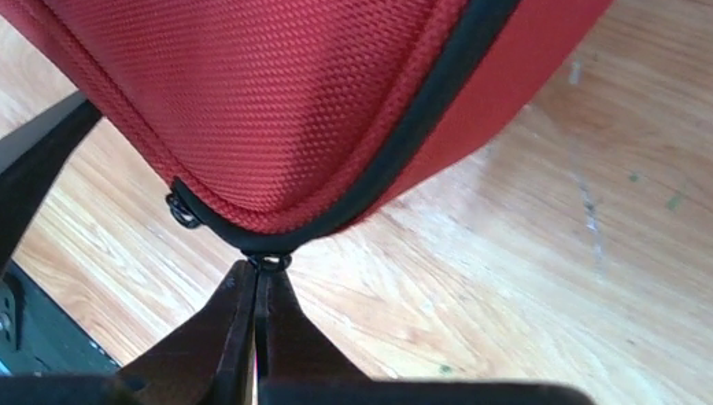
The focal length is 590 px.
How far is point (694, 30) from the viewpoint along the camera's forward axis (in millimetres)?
157

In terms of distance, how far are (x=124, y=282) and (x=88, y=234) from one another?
39 millimetres

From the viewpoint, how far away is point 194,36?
120mm

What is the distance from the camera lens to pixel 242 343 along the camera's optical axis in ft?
0.295

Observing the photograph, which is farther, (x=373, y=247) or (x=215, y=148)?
(x=373, y=247)

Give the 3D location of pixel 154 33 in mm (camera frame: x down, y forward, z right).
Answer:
(-38, 127, -45)

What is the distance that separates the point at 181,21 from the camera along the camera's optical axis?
0.397 feet

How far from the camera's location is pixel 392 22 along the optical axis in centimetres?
9.7

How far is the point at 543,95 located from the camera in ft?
0.592

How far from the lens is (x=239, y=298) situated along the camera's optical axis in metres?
0.112

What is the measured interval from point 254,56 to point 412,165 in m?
0.037

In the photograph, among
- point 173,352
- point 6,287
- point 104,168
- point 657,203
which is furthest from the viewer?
point 6,287

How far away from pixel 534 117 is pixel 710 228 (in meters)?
0.054

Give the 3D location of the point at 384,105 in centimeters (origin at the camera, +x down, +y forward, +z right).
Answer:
(-1.7, 10.2, 0.4)

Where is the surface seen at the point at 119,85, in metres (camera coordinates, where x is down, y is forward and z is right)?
(-0.029, 0.140, -0.059)

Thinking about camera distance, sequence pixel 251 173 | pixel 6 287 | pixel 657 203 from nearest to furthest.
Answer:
1. pixel 251 173
2. pixel 657 203
3. pixel 6 287

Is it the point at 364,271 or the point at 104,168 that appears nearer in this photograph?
the point at 364,271

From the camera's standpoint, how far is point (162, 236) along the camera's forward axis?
30.1cm

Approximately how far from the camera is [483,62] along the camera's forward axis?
0.098 metres

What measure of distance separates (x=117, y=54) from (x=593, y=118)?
13.0 cm

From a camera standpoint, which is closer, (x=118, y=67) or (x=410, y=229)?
(x=118, y=67)

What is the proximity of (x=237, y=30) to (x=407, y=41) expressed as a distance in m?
0.036

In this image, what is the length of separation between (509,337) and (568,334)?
0.020 meters
